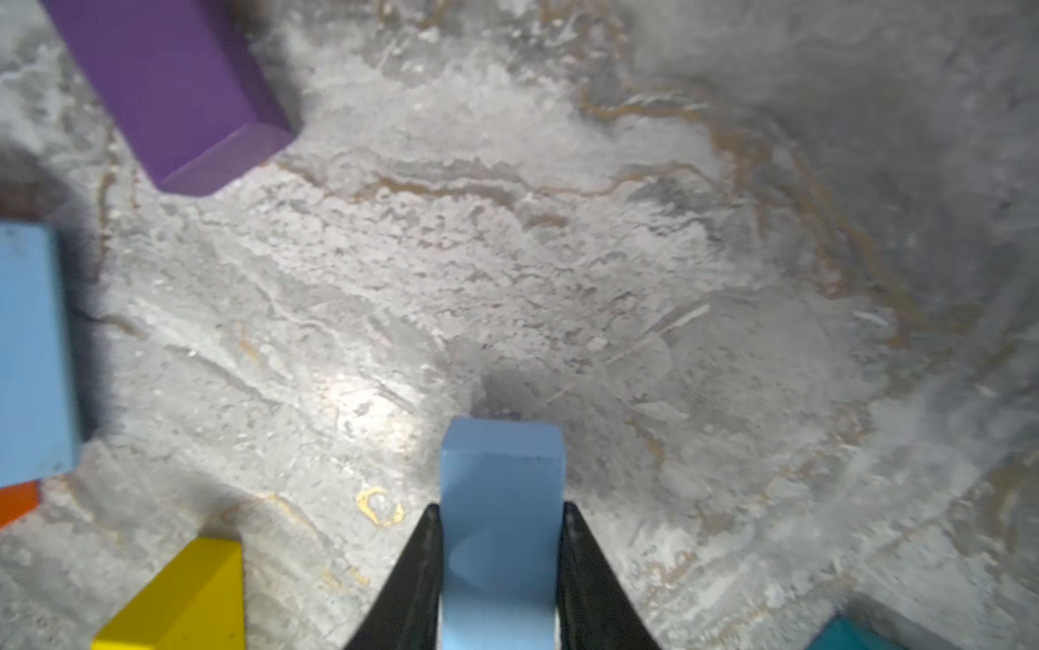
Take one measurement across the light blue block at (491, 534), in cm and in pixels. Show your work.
Actual size ≈ 2.7 cm
Edges: (444, 534), (560, 534)
Size in pixels = 560 - 444 = 116 px
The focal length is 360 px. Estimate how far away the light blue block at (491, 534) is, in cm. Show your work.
Depth = focal length × actual size / size in pixels = 360 × 2.7 / 116 = 8.4 cm
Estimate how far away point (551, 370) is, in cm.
10.0
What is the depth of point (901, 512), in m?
0.108
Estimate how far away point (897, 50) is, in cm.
8.7
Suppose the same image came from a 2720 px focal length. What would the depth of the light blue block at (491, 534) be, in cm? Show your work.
Depth = focal length × actual size / size in pixels = 2720 × 2.7 / 116 = 63.3 cm
